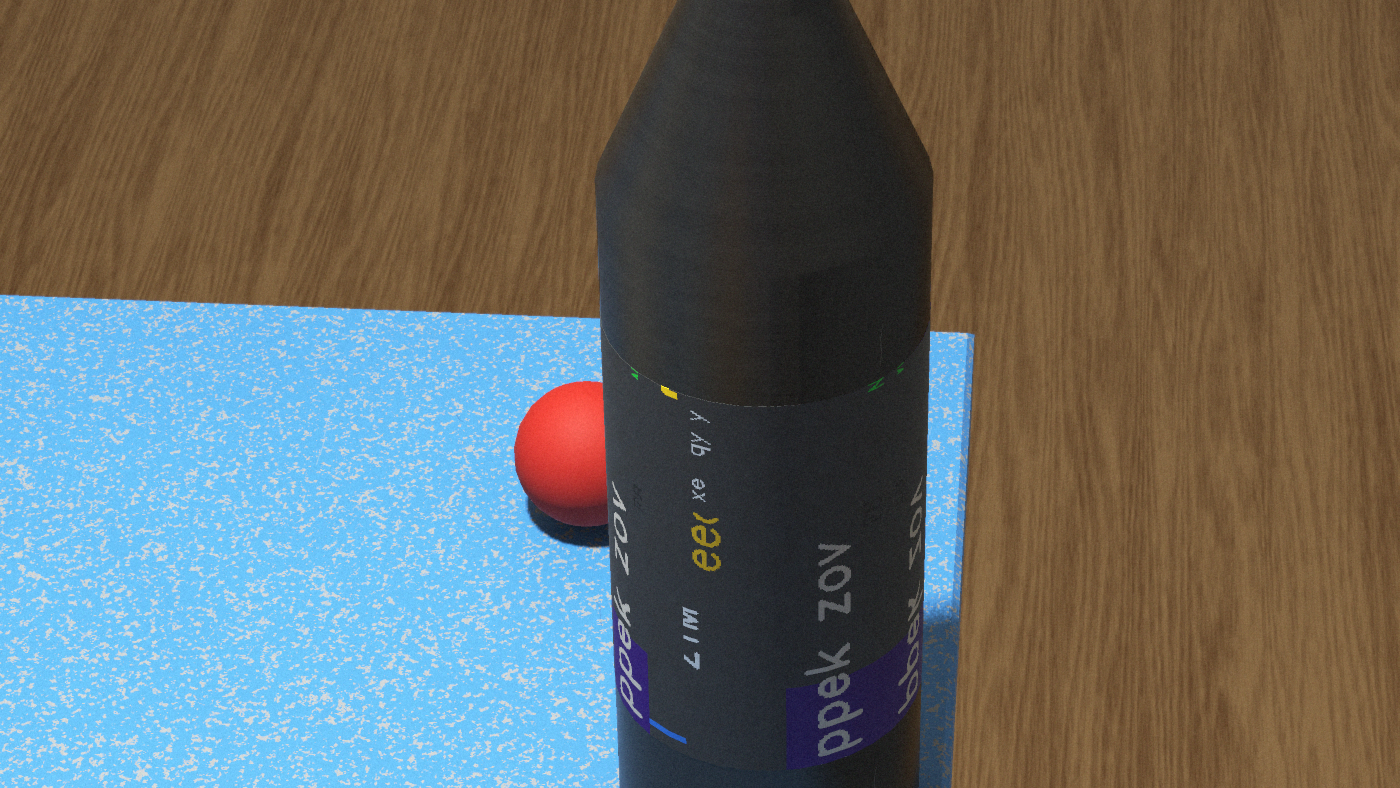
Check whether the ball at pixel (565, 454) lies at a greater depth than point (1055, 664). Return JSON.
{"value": false}
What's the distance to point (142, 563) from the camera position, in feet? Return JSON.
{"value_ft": 3.4}
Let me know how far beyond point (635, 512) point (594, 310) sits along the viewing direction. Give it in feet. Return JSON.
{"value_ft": 4.9}
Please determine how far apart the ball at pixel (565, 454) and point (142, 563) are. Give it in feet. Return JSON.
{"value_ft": 0.4}
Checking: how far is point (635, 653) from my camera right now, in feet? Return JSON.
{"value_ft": 3.0}
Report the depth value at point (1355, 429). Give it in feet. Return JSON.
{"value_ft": 7.5}
